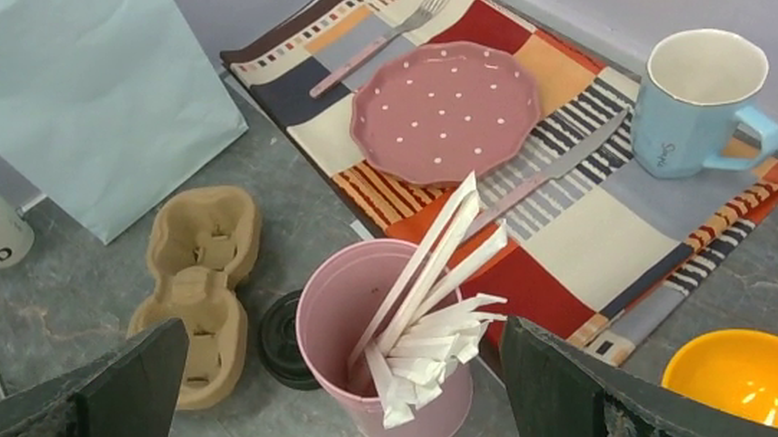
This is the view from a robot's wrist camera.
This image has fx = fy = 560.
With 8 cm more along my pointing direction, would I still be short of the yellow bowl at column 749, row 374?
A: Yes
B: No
A
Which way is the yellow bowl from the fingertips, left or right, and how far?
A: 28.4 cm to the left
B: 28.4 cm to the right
B
